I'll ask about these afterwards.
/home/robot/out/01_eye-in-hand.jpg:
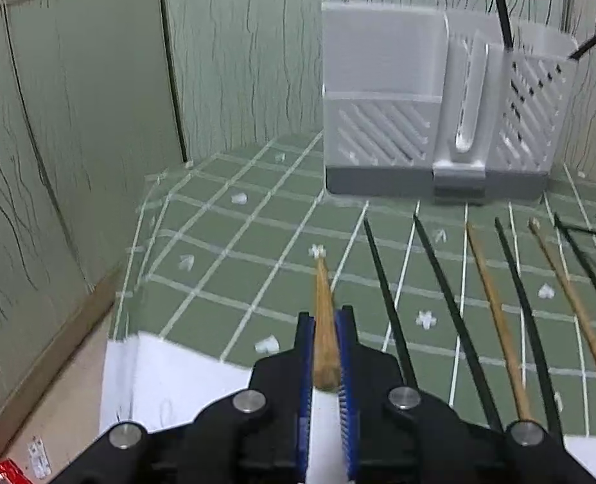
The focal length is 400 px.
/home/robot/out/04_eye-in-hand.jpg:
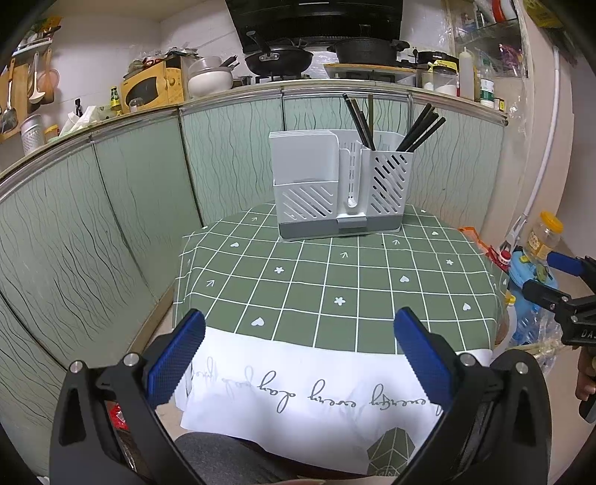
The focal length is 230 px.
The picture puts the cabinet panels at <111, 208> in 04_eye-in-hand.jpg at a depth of 524 mm.
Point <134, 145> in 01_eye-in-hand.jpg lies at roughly 866 mm from the camera.
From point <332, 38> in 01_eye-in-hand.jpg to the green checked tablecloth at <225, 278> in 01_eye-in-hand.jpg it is 220 mm.
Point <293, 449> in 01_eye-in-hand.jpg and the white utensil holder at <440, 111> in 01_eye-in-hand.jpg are 319 mm apart.
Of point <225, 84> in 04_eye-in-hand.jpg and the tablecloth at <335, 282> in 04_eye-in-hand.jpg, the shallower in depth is the tablecloth at <335, 282> in 04_eye-in-hand.jpg.
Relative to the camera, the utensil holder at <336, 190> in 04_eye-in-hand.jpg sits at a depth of 363 mm.
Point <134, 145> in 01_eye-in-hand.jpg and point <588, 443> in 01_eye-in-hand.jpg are 964 mm apart.
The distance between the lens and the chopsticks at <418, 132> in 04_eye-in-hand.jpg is 300 mm.
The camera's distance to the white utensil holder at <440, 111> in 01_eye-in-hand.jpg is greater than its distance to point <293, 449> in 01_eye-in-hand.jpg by 251 mm.
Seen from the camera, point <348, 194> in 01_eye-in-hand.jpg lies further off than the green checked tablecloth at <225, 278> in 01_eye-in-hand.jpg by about 75 mm.
